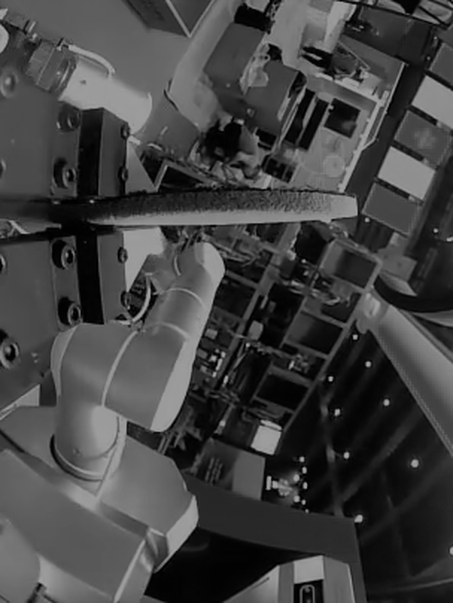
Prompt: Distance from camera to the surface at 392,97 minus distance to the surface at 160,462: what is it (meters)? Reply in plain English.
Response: The difference in camera distance, the surface at 392,97 minus the surface at 160,462, is 4.57 m.

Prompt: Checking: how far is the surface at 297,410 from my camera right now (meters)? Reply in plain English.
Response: The camera is separated from the surface at 297,410 by 2.64 m.

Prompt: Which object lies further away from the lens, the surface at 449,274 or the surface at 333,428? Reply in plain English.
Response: Of the pair the surface at 449,274 and the surface at 333,428, the one farther out is the surface at 333,428.

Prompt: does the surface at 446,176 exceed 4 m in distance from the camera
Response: yep

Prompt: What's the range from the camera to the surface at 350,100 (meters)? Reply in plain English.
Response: The surface at 350,100 has a depth from the camera of 4.99 m.

